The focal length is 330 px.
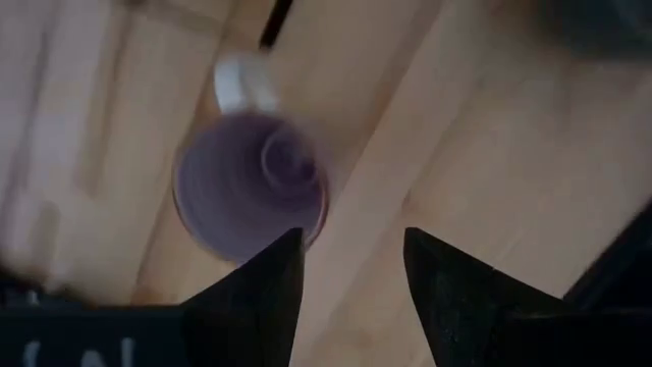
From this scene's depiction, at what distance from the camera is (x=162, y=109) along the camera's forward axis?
277 mm

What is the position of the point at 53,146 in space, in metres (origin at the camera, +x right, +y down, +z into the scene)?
(-0.246, -0.036, 0.292)

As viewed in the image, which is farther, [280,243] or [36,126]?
[36,126]

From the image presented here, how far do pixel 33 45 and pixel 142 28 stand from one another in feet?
0.32

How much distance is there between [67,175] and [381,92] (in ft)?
0.95

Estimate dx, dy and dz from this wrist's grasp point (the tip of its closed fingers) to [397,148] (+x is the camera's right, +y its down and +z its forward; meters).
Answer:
(0.047, -0.050, 0.160)

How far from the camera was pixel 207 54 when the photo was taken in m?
0.26

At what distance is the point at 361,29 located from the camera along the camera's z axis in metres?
0.25

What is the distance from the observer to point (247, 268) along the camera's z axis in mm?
75

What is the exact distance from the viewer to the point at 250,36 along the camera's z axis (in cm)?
25.6

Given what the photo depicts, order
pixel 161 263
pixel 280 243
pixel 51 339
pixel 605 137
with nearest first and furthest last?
pixel 51 339 < pixel 280 243 < pixel 605 137 < pixel 161 263

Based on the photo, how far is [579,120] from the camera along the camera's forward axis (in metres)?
0.25

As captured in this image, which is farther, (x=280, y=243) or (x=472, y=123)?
(x=472, y=123)

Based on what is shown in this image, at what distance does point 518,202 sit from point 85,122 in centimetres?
37.5

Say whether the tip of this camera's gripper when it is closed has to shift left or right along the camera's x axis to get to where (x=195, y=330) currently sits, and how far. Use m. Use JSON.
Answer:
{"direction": "left", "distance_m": 0.024}

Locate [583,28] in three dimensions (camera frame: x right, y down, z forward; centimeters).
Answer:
(18.0, -11.2, 23.0)

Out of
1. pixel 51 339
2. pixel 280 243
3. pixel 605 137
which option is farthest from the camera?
pixel 605 137

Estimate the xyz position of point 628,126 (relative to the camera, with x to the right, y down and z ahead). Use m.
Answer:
(0.223, -0.044, 0.242)

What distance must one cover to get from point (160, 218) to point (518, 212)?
1.026 feet

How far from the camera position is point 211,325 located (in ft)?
0.13

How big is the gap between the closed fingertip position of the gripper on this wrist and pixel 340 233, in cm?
18.3

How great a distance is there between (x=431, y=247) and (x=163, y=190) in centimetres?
27.2

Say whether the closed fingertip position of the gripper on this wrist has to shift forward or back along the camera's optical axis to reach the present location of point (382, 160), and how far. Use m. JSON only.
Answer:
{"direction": "forward", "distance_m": 0.164}

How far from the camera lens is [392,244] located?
0.29 meters

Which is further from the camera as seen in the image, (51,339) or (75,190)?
(75,190)

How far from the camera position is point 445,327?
0.252ft

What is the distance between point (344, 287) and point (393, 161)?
124 mm
